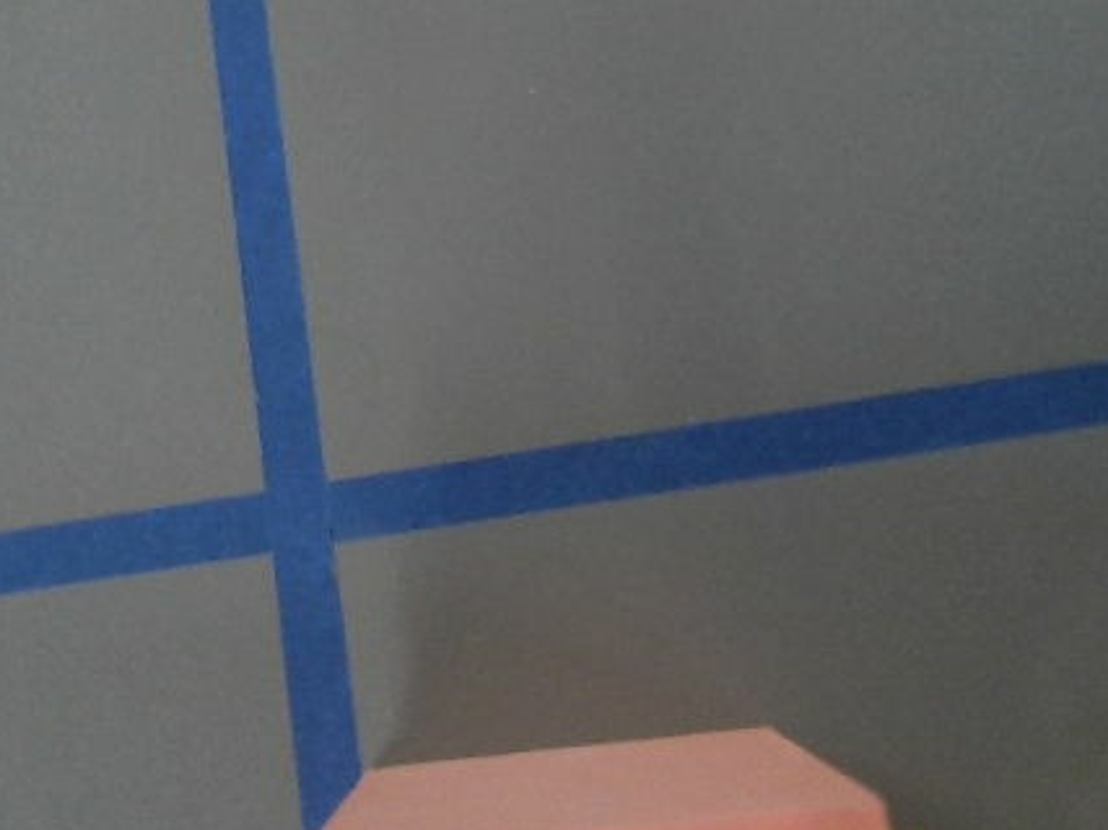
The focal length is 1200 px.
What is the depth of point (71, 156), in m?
0.21
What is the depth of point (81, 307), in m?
0.21
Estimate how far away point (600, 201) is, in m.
0.20
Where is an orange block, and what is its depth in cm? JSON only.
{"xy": [701, 818], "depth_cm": 13.0}
